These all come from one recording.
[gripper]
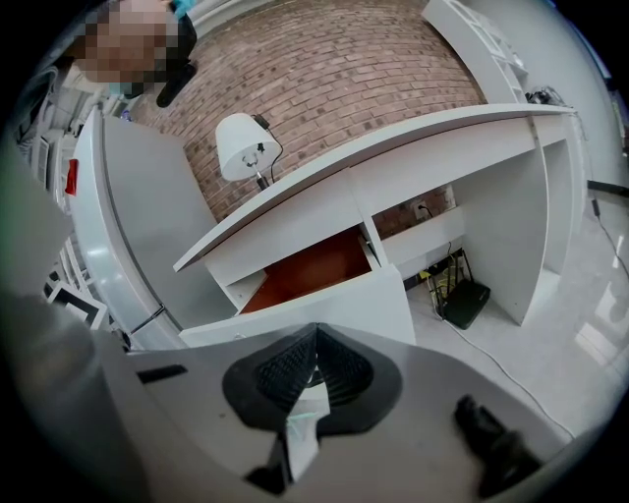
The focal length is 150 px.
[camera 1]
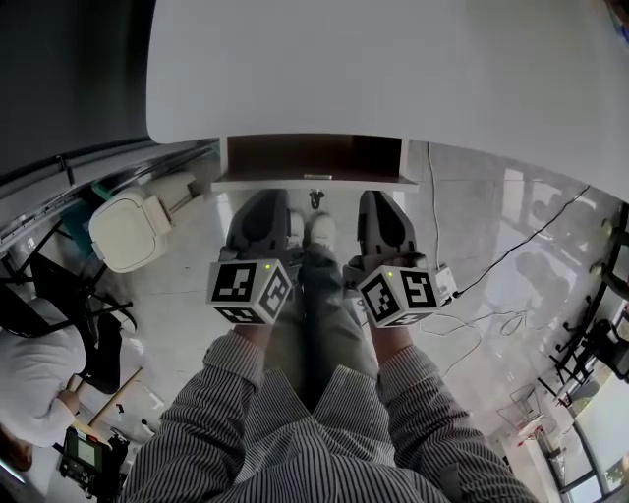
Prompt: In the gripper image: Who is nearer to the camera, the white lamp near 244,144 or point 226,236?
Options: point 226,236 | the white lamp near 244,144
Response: point 226,236

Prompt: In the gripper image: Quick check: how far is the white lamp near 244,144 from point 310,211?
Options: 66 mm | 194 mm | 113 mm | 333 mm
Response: 333 mm

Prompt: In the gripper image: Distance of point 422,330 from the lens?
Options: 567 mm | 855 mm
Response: 567 mm

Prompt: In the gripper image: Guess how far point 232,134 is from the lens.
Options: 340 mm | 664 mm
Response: 340 mm

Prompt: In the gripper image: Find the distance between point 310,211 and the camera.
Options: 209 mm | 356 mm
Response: 209 mm

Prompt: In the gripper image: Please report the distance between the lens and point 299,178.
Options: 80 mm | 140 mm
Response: 140 mm

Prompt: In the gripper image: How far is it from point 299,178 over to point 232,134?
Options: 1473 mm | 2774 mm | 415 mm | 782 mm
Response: 415 mm

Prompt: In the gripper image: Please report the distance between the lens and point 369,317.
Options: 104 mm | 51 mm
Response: 104 mm

